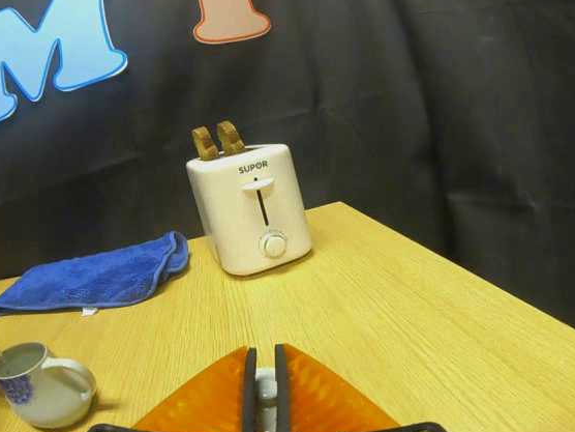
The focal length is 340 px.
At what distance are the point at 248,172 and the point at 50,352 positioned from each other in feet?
0.983

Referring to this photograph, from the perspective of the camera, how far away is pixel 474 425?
5.02 inches

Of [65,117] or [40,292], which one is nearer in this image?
[40,292]

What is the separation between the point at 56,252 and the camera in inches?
22.60

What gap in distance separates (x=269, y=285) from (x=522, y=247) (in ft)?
1.401

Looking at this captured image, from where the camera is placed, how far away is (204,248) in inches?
22.96

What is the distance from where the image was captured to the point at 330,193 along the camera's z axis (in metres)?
0.720

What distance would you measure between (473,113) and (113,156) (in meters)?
0.662

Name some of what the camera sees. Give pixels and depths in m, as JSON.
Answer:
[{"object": "teapot", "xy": [43, 385], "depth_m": 0.156}]

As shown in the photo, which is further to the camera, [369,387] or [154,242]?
[154,242]

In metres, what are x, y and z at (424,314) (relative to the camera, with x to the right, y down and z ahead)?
(0.116, 0.093, 0.250)

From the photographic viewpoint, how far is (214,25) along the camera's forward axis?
567 mm

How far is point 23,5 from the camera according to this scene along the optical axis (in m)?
0.401

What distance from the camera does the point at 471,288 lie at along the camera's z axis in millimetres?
264

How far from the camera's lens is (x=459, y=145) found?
510mm

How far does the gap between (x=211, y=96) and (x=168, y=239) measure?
0.328m

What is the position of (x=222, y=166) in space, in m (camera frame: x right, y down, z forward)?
(-0.075, -0.066, 0.379)

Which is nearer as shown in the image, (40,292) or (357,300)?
(357,300)
